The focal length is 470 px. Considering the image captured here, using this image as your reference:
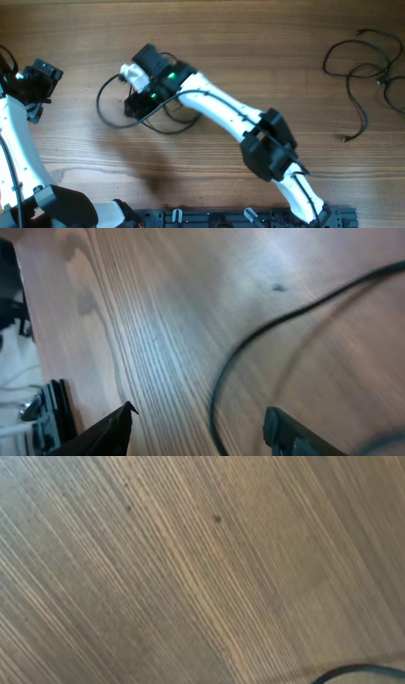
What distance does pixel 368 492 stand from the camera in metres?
0.36

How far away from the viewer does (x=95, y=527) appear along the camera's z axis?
0.963 ft

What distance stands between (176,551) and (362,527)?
0.15 m

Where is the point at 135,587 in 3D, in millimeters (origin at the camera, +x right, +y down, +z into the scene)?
(-44, 11, 306)

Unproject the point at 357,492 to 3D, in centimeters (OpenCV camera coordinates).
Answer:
(11.8, -5.8, 36.1)

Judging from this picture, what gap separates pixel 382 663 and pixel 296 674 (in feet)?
0.27

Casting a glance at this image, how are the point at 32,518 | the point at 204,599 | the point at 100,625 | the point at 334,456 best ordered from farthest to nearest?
1. the point at 334,456
2. the point at 204,599
3. the point at 100,625
4. the point at 32,518

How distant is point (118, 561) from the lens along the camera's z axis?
0.30 metres

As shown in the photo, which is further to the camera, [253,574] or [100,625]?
[253,574]

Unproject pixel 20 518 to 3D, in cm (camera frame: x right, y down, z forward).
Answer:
(-10.8, -3.1, 27.8)

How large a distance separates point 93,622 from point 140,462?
0.347 ft

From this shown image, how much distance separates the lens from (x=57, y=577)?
288 mm

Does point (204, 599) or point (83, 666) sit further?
point (204, 599)

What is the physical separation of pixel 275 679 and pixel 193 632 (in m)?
0.08

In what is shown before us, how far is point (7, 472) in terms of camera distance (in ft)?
0.89

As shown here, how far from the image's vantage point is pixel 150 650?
314mm

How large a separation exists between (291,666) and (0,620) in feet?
0.68

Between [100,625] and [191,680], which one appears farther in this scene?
[191,680]

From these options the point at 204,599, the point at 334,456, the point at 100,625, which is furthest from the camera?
the point at 334,456

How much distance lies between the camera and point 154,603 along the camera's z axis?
1.024ft

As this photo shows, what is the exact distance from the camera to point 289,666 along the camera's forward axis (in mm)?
354

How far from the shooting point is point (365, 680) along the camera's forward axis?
15.00 inches

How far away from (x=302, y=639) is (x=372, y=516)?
11.0 cm
